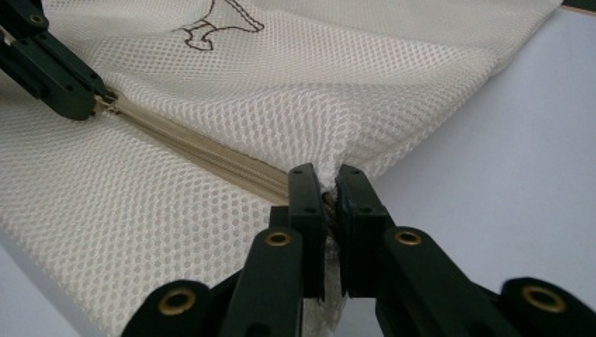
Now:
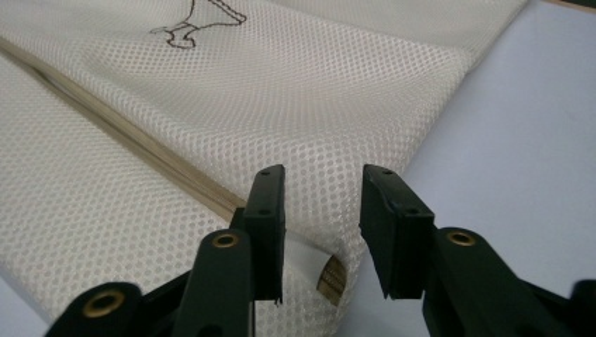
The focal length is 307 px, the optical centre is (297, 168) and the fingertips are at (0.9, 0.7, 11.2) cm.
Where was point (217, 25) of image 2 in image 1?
[235, 29]
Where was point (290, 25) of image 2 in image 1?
[307, 33]
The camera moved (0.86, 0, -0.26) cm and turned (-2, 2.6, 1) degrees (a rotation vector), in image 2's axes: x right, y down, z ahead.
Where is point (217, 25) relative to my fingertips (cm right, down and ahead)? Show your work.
Match in image 1: (235, 29)
Lens distortion: small
Corrected for the turn = (235, 29) rotated by (2, -2.6, -1) degrees = (217, 16)
Shift in y = 16 − 25 = -9 px, too small to triangulate
Estimated depth ≈ 27.2 cm
Right of the camera = (x − centre x) × depth ÷ focal length = (217 − 297) × 27.2 ÷ 307 = -7.1 cm
Down from the camera = (y − centre y) × depth ÷ focal length = (25 − 168) × 27.2 ÷ 307 = -12.7 cm
Offset = (right, down, depth) − fingertips = (-7.1, -12.7, 27.2) − (0.9, 0.7, 11.2) = (-8.0, -13.4, 16.0) cm
Is that point where the fingertips would close? no
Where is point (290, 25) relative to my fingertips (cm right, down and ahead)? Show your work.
Match in image 1: (307, 33)
Lens distortion: small
Corrected for the turn = (307, 33) rotated by (2, -2.6, -1) degrees = (291, 20)
Shift in y = 20 − 25 = -5 px, too small to triangulate
Estimated depth ≈ 26.5 cm
Right of the camera = (x − centre x) × depth ÷ focal length = (290 − 297) × 26.5 ÷ 307 = -0.6 cm
Down from the camera = (y − centre y) × depth ÷ focal length = (25 − 168) × 26.5 ÷ 307 = -12.3 cm
Offset = (right, down, depth) − fingertips = (-0.6, -12.3, 26.5) − (0.9, 0.7, 11.2) = (-1.5, -13.0, 15.3) cm
Is that point where the fingertips would close? no
